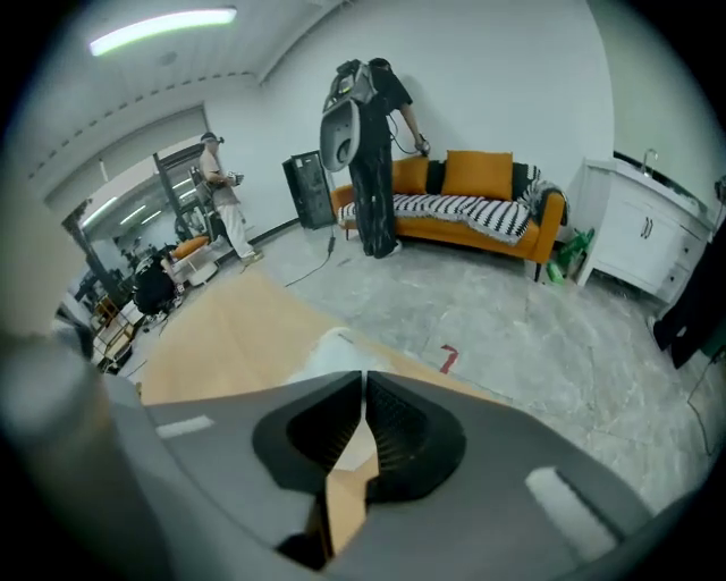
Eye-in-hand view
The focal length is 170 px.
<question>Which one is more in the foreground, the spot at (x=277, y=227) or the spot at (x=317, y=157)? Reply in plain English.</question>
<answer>Between the spot at (x=277, y=227) and the spot at (x=317, y=157), the one closer to the camera is the spot at (x=317, y=157).</answer>
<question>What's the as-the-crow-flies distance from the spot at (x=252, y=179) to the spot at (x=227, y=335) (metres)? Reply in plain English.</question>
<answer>The distance separating the spot at (x=252, y=179) and the spot at (x=227, y=335) is roughly 3.01 m.</answer>
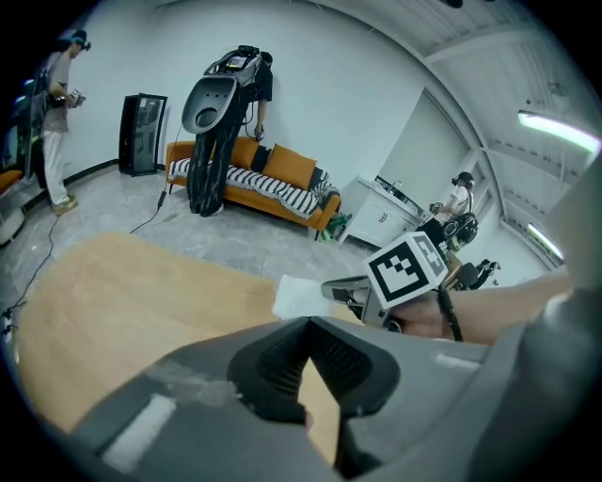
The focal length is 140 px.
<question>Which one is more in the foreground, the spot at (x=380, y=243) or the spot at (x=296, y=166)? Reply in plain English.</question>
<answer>Between the spot at (x=380, y=243) and the spot at (x=296, y=166), the one closer to the camera is the spot at (x=296, y=166).</answer>
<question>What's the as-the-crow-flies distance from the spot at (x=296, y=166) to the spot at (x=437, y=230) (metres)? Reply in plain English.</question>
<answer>The distance separating the spot at (x=296, y=166) and the spot at (x=437, y=230) is roughly 1.72 m.</answer>
